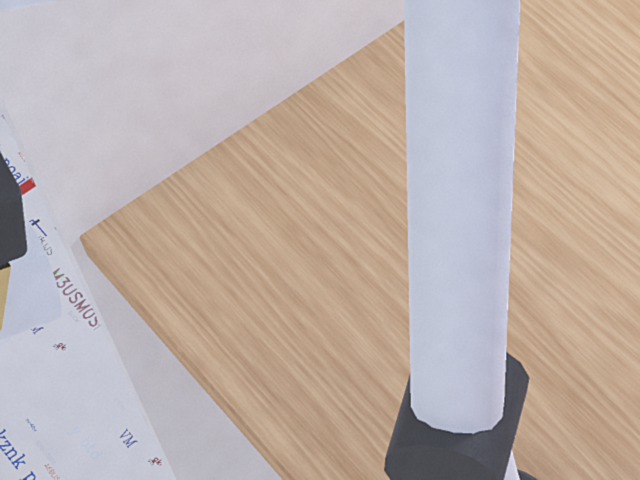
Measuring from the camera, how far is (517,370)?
5.249 ft

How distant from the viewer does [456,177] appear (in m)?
1.341

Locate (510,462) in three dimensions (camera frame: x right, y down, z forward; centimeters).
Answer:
(12.6, 14.7, 162.6)

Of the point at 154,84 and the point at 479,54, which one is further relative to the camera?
the point at 154,84

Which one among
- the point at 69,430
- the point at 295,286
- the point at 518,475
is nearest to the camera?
the point at 518,475

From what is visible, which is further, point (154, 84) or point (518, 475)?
point (154, 84)

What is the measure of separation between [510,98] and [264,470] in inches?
42.21

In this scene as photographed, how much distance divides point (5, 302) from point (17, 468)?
1.233 meters

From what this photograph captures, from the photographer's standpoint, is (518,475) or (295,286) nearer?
(518,475)

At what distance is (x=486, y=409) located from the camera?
154.5 cm

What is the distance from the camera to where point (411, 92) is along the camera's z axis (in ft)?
4.296

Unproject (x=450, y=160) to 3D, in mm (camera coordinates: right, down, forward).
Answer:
(70, -43, 1330)

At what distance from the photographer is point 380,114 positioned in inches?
78.77

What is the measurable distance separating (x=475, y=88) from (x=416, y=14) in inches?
2.22

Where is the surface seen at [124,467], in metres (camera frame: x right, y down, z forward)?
(-0.217, 0.252, 2.735)

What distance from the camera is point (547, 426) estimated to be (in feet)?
5.852

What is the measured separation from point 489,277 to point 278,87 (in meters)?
0.623

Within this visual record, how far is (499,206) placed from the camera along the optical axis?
1.377 meters

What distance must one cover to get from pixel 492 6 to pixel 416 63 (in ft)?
0.216

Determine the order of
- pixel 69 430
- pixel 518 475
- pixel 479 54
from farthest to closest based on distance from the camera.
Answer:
pixel 69 430, pixel 518 475, pixel 479 54

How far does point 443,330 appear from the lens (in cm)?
146.6

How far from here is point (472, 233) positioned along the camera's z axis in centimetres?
138.4

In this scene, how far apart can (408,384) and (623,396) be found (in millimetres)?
242
